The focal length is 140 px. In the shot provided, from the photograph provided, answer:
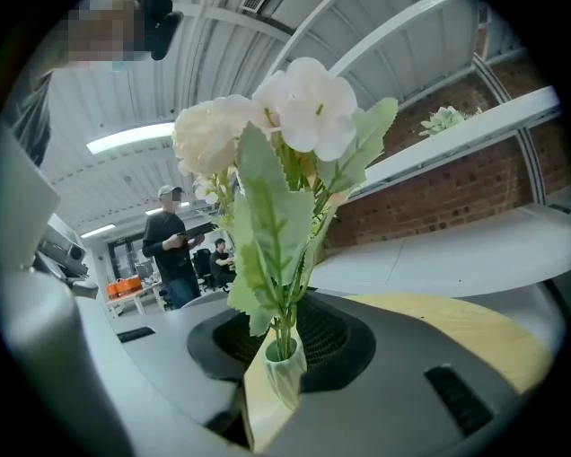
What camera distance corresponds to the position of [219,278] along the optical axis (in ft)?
8.13

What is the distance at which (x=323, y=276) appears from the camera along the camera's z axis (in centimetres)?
80.1

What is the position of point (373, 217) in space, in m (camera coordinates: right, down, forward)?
(0.732, -0.088, 1.008)

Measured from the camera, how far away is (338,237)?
1.34 metres

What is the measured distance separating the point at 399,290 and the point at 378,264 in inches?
11.26

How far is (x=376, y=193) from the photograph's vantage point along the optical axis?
937 mm

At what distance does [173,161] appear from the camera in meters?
2.12

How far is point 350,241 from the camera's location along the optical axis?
124.2 centimetres

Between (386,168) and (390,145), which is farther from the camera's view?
(390,145)

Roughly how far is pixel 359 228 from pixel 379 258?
48.0 cm

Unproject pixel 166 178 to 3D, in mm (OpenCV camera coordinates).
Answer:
(-2785, -1173, 2467)

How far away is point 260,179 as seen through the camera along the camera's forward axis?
58 millimetres

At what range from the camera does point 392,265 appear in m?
0.55

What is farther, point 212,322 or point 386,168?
point 386,168

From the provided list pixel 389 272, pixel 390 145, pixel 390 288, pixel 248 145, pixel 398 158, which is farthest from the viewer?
pixel 390 145

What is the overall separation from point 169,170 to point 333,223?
11.146 feet

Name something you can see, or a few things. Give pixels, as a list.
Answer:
- small pale green vase (285, 372)
- person (172, 260)

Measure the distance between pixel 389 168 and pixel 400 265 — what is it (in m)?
0.46
